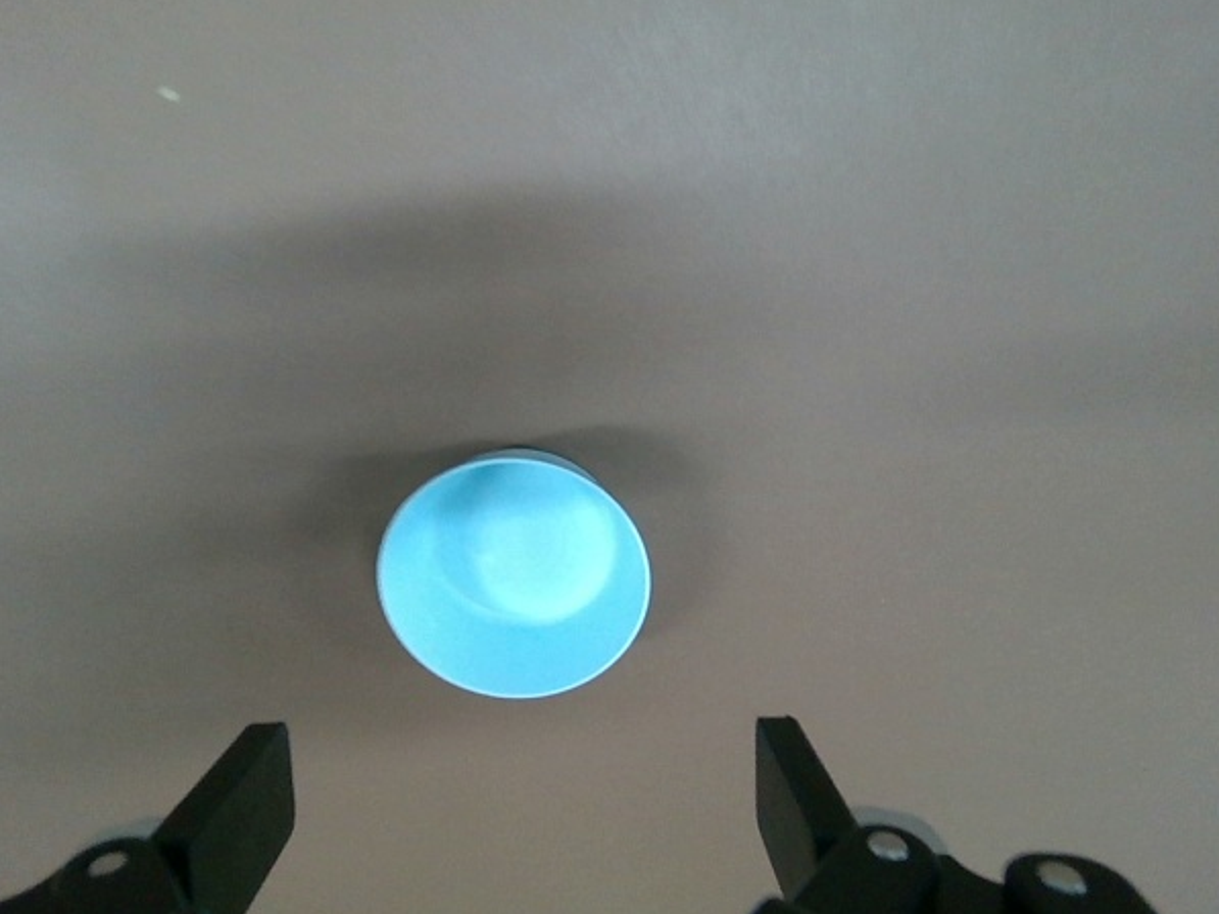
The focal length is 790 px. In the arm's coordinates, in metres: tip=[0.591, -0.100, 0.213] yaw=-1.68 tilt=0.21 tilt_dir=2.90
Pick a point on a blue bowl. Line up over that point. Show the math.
Blue bowl: pixel (511, 566)
Spot straight below the gripper: (562, 423)
Error right in the image ≈ -0.025 m
Error up in the image ≈ -0.073 m
Image right, in the arm's axes = (cos(yaw), sin(yaw)) = (cos(-1.68), sin(-1.68)) = (-0.109, -0.994)
Image up, in the arm's axes = (-sin(yaw), cos(yaw)) = (0.994, -0.109)
Move = error right × image right + error up × image up = -0.025 × (-0.109, -0.994) + (-0.073) × (0.994, -0.109) = (-0.070, 0.033) m
Goal = tip + move = (0.591, -0.100) + (-0.070, 0.033) = (0.521, -0.067) m
Length of the move = √((-0.070)² + 0.033²) = 0.077 m
Lined up to begin with (within 0.02 m)? 0.077 ≥ 0.02, so no
